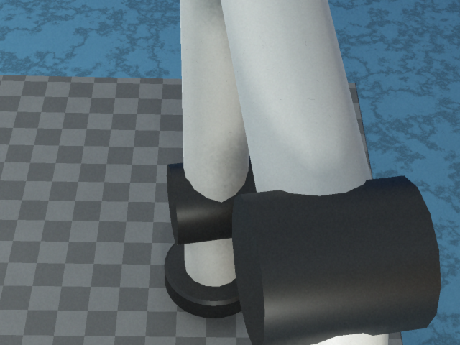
Query: Order the spot at (x=42, y=95) and the spot at (x=276, y=29) by distance to the camera: which is closest?
(a) the spot at (x=42, y=95)
(b) the spot at (x=276, y=29)
Result: b
Query: Would you say the spot at (x=126, y=229) lies more than 2 m from where the camera is?
(a) Yes
(b) No
Result: b
Query: Which of these two is further from the camera: the spot at (x=173, y=267), the spot at (x=52, y=147)?
(a) the spot at (x=173, y=267)
(b) the spot at (x=52, y=147)
Result: b
Query: What's the depth of the spot at (x=115, y=318) in this frame?
(a) 0.338 m
(b) 0.724 m
(c) 1.060 m
(d) 0.495 m
Result: c
Query: Is the spot at (x=229, y=193) nearer than 0.67 m to the camera or not?
(a) No
(b) Yes
Result: a
Query: How far would I have to move to get from the spot at (x=115, y=318) to the spot at (x=42, y=95) in a straight line?
(a) 0.453 m
(b) 0.256 m
Result: a
